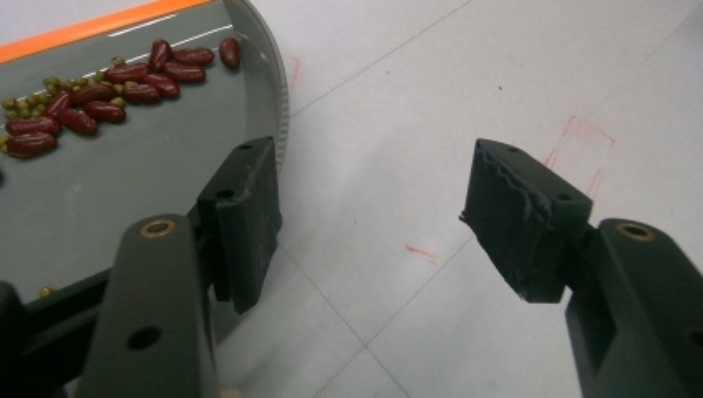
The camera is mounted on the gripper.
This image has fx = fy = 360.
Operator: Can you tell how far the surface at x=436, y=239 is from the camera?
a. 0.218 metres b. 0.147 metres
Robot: b.
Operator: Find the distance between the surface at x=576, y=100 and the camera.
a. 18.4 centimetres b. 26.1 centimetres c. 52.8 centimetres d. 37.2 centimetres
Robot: a.
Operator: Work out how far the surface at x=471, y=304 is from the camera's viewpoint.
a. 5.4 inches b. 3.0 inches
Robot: a.
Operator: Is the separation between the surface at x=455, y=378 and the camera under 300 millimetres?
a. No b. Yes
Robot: b.
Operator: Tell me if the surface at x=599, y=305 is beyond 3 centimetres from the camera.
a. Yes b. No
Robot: a.
